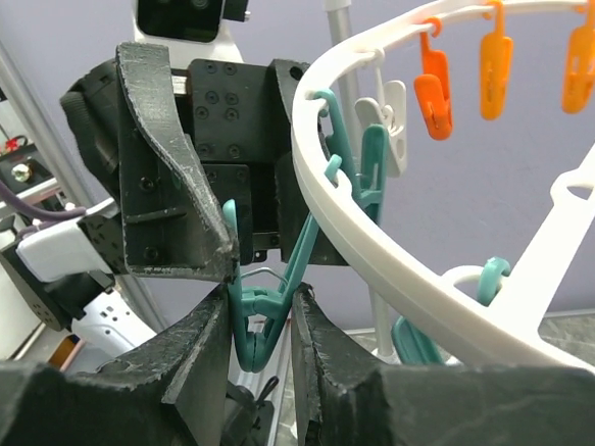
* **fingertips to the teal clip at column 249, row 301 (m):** 0.019
